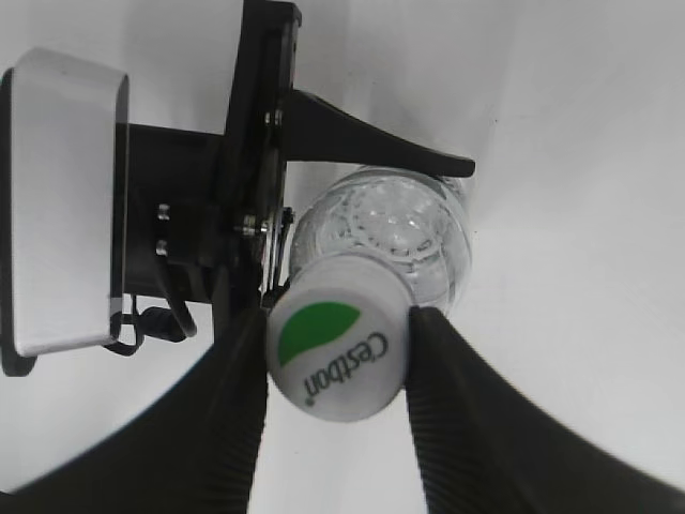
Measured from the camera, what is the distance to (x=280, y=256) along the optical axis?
8.69 inches

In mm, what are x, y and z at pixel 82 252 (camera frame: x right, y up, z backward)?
(-61, -3, -124)

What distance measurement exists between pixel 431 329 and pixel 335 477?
26.4 cm

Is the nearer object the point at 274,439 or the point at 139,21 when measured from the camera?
the point at 139,21

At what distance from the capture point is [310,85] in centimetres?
27.3

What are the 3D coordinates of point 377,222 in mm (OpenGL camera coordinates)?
(10, 5, -168)

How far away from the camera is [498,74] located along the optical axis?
0.25 metres

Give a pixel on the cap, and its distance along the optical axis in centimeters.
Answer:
(337, 359), 10.4 centimeters

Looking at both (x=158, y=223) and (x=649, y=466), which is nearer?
(x=158, y=223)

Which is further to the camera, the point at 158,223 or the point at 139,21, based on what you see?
the point at 139,21

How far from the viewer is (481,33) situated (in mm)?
245

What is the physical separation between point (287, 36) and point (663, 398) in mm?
248

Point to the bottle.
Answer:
[412,229]

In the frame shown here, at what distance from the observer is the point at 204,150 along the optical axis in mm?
180

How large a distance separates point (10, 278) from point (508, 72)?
0.22 meters

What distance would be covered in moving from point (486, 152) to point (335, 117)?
108 millimetres

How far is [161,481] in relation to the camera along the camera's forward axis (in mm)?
61

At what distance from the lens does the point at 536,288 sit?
0.27 m

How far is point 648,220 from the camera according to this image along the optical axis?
0.25m
